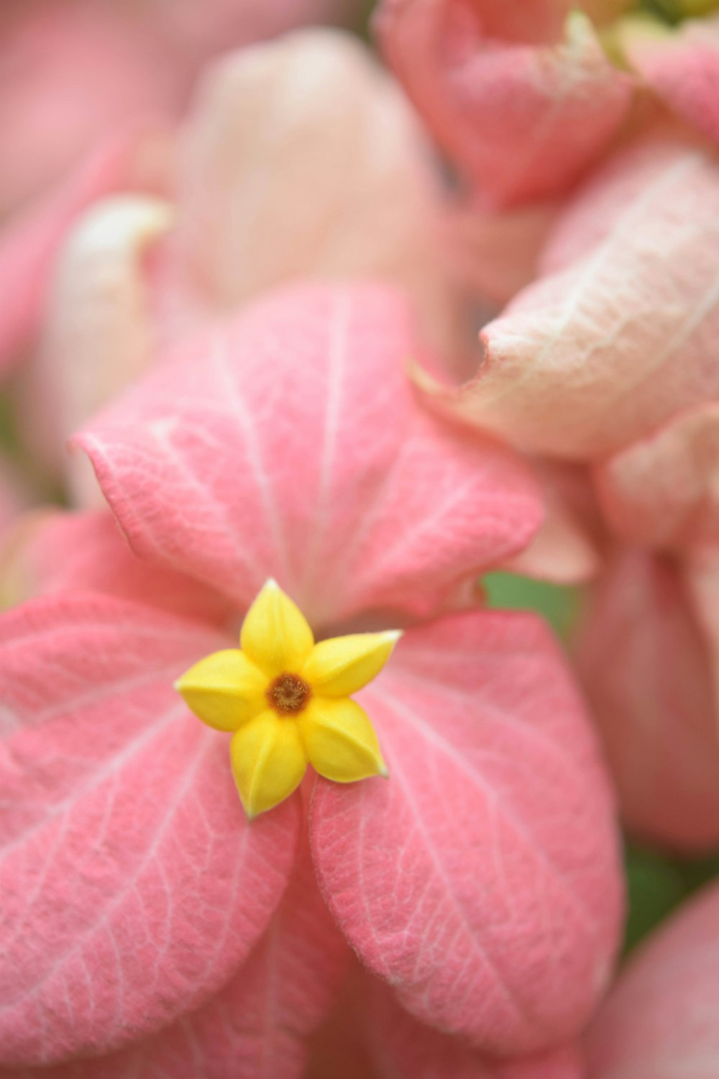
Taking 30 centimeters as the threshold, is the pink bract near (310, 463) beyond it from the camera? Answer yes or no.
No.
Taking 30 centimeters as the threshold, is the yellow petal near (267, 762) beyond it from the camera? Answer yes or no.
No.
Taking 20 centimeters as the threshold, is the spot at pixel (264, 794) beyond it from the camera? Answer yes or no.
No.
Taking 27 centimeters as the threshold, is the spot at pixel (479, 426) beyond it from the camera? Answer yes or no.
No.
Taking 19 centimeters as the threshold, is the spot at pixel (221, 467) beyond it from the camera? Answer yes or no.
No.
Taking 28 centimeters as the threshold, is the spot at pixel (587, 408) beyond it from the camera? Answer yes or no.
No.
